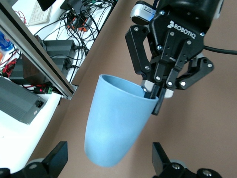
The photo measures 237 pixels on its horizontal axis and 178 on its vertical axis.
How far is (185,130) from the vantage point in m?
0.527

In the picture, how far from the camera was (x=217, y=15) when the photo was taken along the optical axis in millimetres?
206

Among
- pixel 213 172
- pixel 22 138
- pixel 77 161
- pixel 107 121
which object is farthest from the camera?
pixel 22 138

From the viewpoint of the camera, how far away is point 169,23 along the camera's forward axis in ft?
0.686

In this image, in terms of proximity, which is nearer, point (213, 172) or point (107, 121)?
point (213, 172)

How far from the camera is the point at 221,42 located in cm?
64.8

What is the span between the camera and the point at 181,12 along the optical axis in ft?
0.654

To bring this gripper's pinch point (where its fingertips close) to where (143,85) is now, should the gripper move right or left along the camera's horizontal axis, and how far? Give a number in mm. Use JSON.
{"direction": "right", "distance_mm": 45}

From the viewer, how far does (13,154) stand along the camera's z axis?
53.3cm

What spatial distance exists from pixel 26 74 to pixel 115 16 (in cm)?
57.2

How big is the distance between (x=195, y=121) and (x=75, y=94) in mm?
497

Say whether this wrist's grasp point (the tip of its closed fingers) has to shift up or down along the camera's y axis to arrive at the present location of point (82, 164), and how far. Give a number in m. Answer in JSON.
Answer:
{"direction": "down", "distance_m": 0.199}

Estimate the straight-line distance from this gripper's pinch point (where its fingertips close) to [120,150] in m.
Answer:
0.047

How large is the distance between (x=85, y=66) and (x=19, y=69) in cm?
27.9

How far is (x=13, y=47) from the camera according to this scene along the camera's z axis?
782 mm

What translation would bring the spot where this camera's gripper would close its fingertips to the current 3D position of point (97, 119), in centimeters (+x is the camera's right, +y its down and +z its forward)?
(-1.9, -2.4, 3.0)

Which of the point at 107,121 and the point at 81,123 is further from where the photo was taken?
the point at 81,123

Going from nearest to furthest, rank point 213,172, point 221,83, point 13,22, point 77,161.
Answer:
point 213,172 < point 13,22 < point 77,161 < point 221,83

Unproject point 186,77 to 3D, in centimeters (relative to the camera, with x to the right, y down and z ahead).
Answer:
(9.7, -2.0, 20.8)

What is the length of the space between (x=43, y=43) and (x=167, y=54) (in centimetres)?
67.8

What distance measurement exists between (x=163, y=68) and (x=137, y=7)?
0.115 m

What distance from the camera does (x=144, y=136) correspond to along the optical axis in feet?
1.747

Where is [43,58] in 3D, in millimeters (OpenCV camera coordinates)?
(-225, -94, 422)

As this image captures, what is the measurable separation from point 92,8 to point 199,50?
2.692 feet

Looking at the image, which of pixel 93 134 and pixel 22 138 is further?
pixel 22 138

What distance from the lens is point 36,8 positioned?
0.896m

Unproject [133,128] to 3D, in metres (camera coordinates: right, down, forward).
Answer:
(0.018, 0.050, 0.190)
